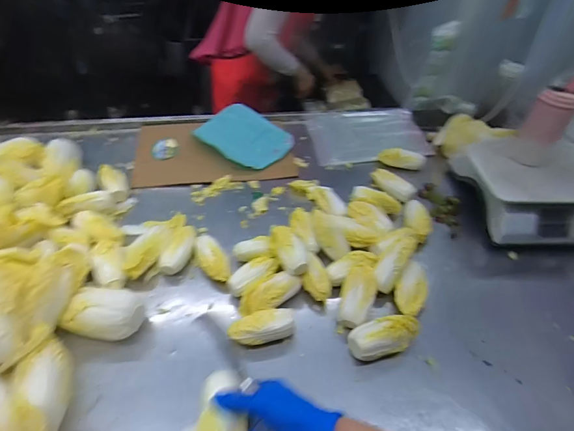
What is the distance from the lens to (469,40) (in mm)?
1072

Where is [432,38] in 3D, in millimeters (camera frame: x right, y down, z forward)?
(434, -527, 1083)

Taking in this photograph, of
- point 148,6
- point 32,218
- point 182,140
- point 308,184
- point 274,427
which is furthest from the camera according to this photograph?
point 148,6

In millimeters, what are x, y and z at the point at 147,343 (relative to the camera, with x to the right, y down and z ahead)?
(-233, 214, 607)

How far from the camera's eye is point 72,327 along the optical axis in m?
0.58

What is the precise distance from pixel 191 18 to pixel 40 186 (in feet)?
4.86

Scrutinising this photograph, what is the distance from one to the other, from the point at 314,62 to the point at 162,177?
1091 mm

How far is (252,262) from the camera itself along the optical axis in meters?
0.70

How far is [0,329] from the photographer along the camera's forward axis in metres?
0.51

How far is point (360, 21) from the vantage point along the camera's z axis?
1.70 m

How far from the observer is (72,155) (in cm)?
91.5

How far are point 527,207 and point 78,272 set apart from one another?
2.821 ft

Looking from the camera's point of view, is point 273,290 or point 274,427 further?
point 273,290

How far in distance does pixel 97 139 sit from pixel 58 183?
0.34 m

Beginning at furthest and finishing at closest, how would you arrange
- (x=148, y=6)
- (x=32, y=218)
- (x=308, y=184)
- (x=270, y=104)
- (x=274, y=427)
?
(x=148, y=6), (x=270, y=104), (x=308, y=184), (x=32, y=218), (x=274, y=427)

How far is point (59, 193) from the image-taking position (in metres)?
0.78

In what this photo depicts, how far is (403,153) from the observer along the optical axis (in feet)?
3.23

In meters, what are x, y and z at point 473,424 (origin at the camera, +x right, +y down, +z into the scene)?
(0.282, 0.316, 0.550)

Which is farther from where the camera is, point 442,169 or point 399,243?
point 442,169

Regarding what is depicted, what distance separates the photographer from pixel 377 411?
55.8cm

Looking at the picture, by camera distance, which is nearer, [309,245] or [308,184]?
[309,245]

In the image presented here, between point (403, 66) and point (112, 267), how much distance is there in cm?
118.7

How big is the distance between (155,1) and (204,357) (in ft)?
7.76
